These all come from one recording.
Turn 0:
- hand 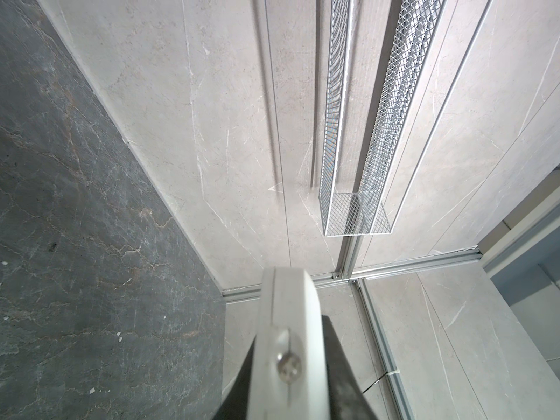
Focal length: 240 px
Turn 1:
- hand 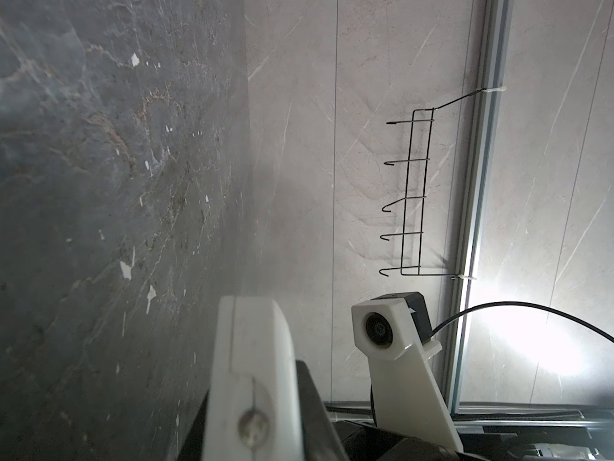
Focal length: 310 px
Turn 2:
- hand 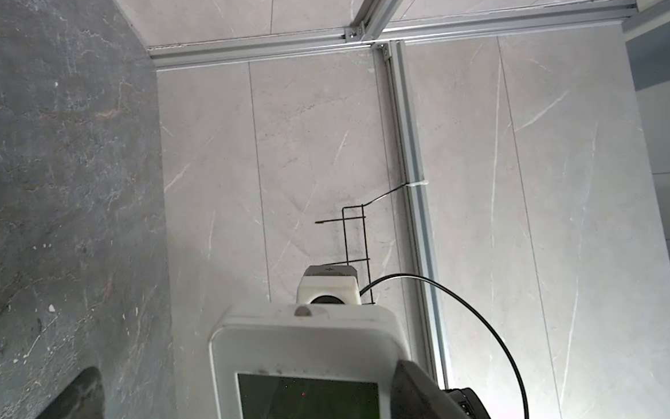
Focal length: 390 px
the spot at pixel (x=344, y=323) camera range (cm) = 10
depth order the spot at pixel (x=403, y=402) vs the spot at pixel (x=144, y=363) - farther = spot at pixel (x=144, y=363)
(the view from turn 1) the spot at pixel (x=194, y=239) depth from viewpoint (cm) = 19
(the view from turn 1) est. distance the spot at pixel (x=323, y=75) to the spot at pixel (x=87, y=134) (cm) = 62
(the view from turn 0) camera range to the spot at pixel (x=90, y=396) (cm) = 26
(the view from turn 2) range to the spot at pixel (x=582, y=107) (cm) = 88
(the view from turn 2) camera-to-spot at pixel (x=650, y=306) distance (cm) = 90
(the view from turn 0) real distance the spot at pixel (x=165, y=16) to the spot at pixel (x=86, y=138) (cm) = 16
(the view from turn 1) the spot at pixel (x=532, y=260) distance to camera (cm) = 80
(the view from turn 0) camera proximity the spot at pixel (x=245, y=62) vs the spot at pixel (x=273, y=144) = spot at pixel (x=245, y=62)
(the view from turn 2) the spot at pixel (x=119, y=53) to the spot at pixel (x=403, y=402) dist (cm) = 52
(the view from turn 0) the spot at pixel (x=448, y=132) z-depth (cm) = 43
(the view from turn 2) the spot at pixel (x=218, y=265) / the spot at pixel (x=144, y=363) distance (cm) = 26
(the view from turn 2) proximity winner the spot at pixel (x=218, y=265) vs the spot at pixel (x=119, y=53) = spot at pixel (x=119, y=53)
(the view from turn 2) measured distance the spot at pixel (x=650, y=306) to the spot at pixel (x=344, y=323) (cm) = 99
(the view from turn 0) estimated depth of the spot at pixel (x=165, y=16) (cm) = 28
